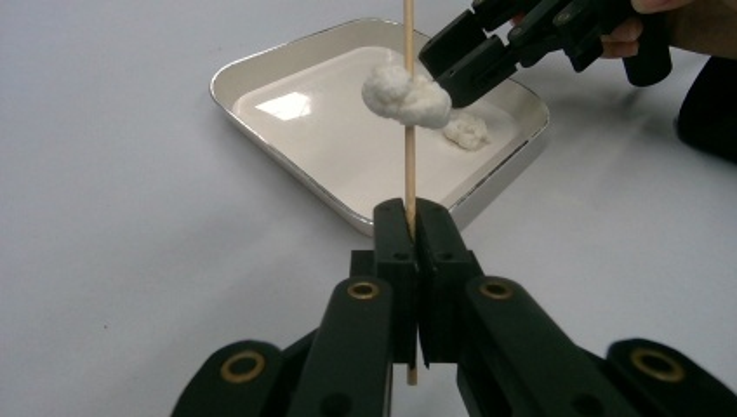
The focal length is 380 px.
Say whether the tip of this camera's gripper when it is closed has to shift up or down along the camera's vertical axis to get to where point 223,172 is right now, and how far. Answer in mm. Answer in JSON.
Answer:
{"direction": "up", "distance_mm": 25}

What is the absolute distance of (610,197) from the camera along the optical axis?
0.202 metres

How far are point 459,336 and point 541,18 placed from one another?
0.167m

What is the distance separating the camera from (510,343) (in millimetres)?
55

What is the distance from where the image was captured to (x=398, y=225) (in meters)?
0.091

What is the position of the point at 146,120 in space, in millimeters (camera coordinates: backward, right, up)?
(-203, -120, 48)

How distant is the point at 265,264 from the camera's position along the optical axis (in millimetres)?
154

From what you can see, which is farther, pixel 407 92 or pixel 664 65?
pixel 664 65

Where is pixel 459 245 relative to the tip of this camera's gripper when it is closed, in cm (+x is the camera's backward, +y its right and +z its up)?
(3.3, 1.0, 0.0)

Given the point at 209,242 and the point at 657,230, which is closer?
the point at 209,242

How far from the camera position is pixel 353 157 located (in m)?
0.198

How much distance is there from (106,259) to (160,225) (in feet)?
0.077

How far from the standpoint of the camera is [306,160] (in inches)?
7.62

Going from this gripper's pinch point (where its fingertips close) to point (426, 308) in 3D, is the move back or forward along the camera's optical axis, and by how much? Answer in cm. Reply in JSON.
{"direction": "back", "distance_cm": 3.5}

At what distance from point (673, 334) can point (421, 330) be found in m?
0.134

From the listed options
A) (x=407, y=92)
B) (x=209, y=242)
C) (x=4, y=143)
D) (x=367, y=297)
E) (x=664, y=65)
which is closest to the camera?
(x=367, y=297)

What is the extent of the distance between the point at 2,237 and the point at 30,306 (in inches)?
1.51

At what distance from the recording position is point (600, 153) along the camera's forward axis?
0.226m

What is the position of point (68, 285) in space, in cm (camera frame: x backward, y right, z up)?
(-13.9, -11.2, -2.9)

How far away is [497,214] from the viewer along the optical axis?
0.185 meters

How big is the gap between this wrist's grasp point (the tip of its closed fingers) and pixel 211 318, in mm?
78

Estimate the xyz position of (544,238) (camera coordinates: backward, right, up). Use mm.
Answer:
(-179, 84, -14)

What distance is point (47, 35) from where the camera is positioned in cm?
24.7

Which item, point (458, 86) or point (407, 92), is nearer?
point (407, 92)

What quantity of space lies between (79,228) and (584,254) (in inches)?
8.75

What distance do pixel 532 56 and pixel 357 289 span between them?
0.170m

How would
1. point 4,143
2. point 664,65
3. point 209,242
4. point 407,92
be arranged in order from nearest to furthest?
point 407,92 < point 209,242 < point 4,143 < point 664,65
